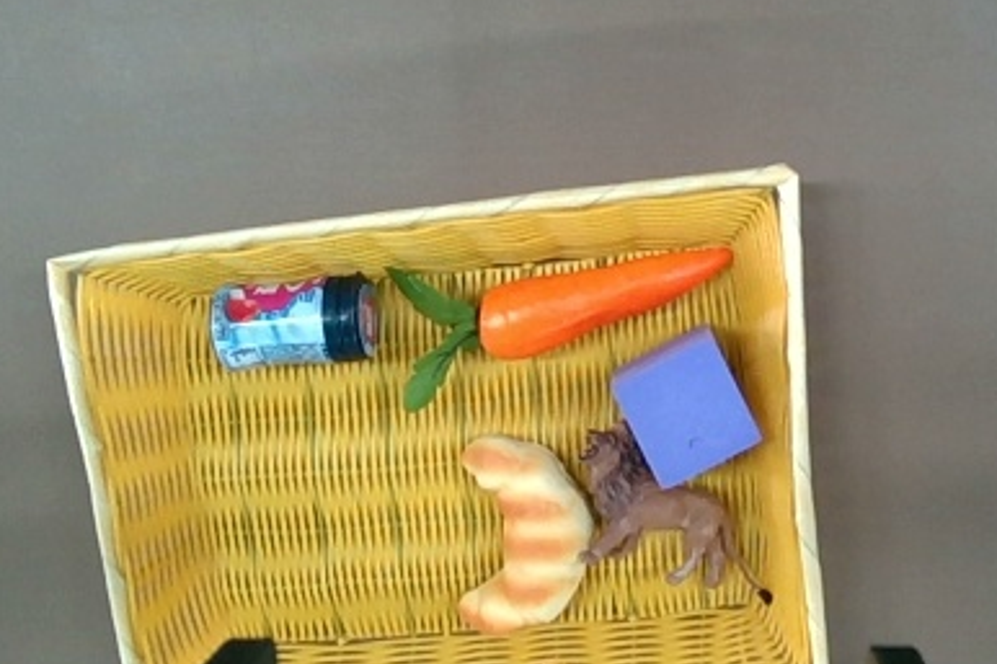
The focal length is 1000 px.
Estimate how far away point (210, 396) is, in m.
0.59
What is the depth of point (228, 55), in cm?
56.6
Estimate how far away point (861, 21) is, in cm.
55.6
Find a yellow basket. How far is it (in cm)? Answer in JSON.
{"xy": [102, 456], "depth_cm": 53.6}
